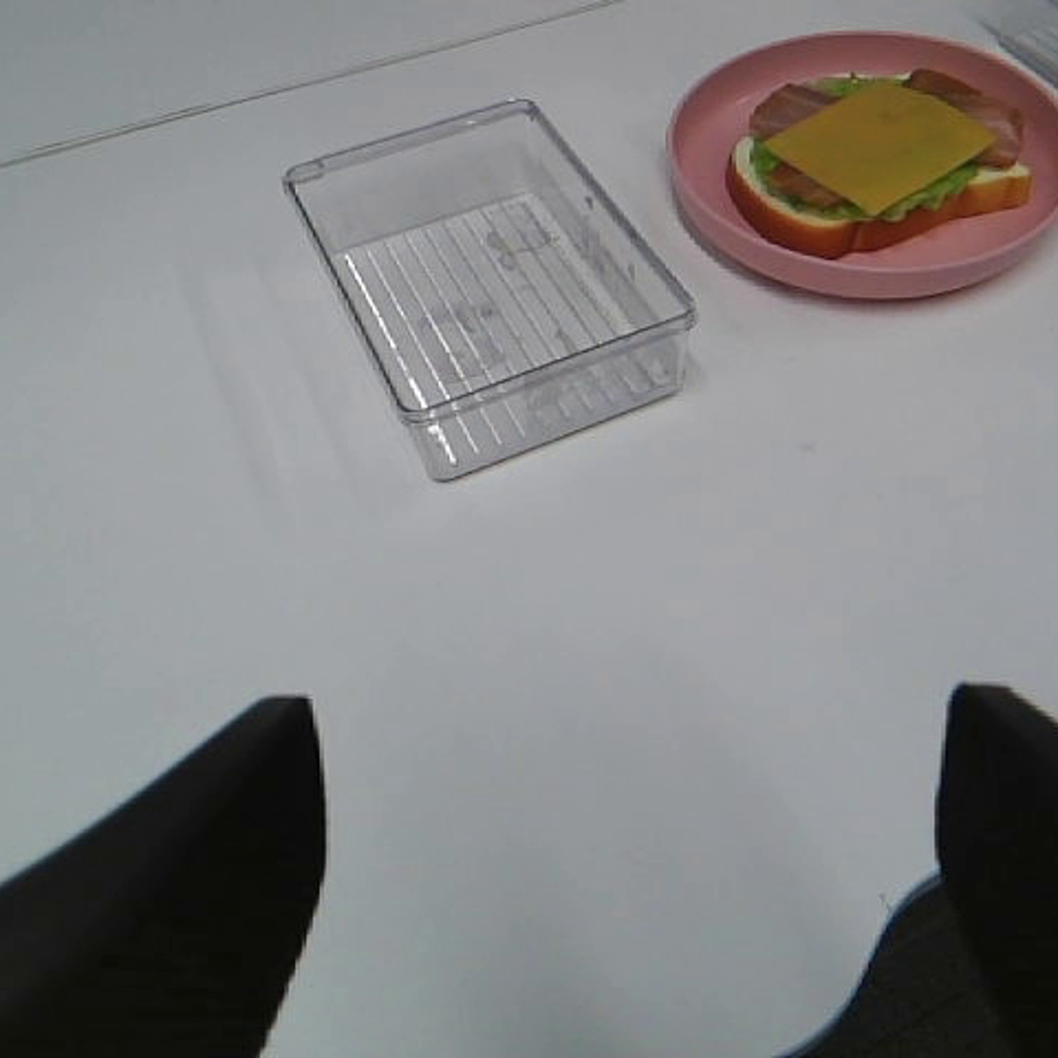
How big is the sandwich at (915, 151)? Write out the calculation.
Physical size ≈ 15.4 cm
Opposite edges: (729, 185), (1022, 133)
Apparent size = sqrt((1022 - 729)^2 + (185 - 133)^2) = 298 px
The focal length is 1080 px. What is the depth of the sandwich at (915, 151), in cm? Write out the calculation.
Distance from the camera = focal length * physical size / apparent size = 1080 * 15.4 / 298 = 55.8 cm
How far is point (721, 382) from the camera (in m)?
0.500
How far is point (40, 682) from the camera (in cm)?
41.1
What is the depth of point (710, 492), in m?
0.458
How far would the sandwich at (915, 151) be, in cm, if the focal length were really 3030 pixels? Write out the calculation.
Distance from the camera = focal length * physical size / apparent size = 3030 * 15.4 / 298 = 156.6 cm
